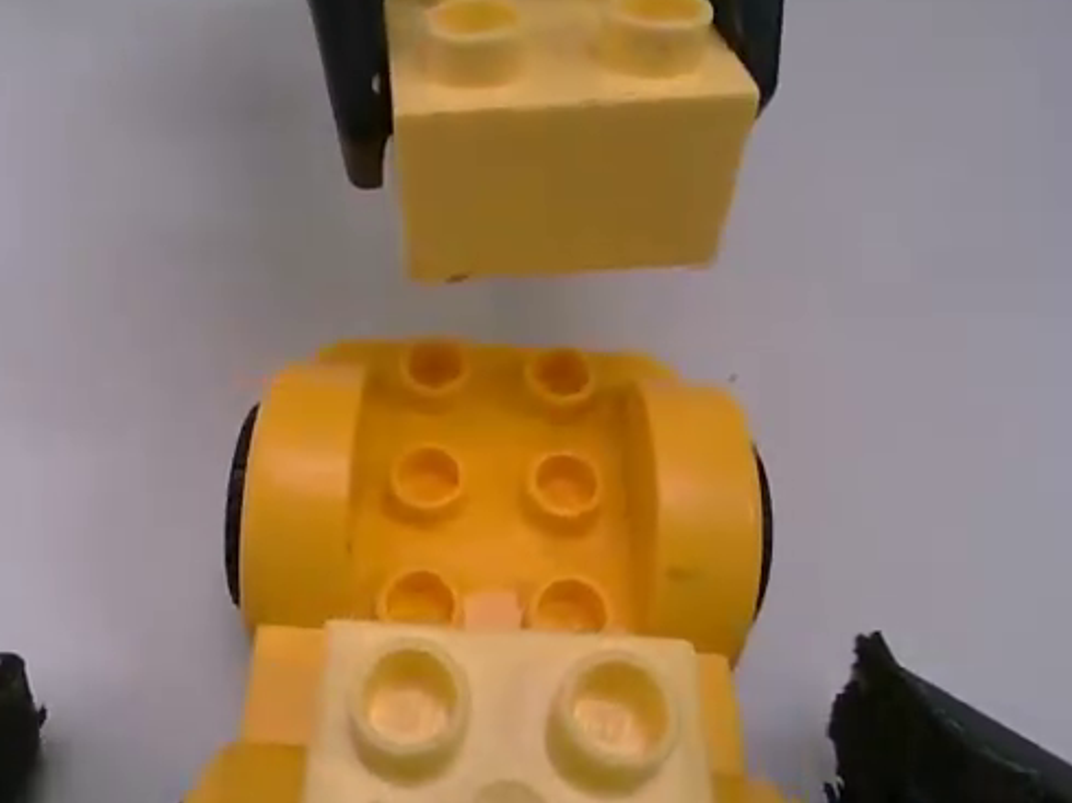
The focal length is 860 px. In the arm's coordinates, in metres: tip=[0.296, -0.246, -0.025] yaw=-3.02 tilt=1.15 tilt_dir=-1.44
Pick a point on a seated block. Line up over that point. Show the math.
Seated block: pixel (510, 764)
Going straight down, the gripper lands at: (430, 705)
Gap right in the image ≈ 0.007 m
Gap up in the image ≈ -0.014 m
Image right, in the arm's axes = (cos(yaw), sin(yaw)) = (cos(-3.02), sin(-3.02)) = (-0.993, -0.121)
Image up, in the arm's axes = (-sin(yaw), cos(yaw)) = (0.121, -0.993)
Move = gap right * image right + gap up * image up = 0.007 * (-0.993, -0.121) + (-0.014) * (0.121, -0.993) = (-0.009, 0.013) m
New position = tip + move = (0.296, -0.246) + (-0.009, 0.013) = (0.287, -0.233) m
Distance to move = sqrt((-0.009)^2 + 0.013^2) = 0.016 m
Lined up to begin with (within 0.02 m)? 0.016 < 0.02, so yes
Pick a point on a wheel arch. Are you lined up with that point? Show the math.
Wheel arch: pixel (303, 497)
Going straight down, the gripper lands at: (430, 705)
Gap right in the image ≈ -0.013 m
Gap up in the image ≈ 0.016 m
Image right, in the arm's axes = (cos(yaw), sin(yaw)) = (cos(-3.02), sin(-3.02)) = (-0.993, -0.121)
Image up, in the arm's axes = (-sin(yaw), cos(yaw)) = (0.121, -0.993)
Move = gap right * image right + gap up * image up = -0.013 * (-0.993, -0.121) + 0.016 * (0.121, -0.993) = (0.015, -0.014) m
New position = tip + move = (0.296, -0.246) + (0.015, -0.014) = (0.311, -0.260) m
Distance to move = sqrt(0.015^2 + (-0.014)^2) = 0.021 m
Lined up (within 0.02 m)? 0.021 >= 0.02, so no
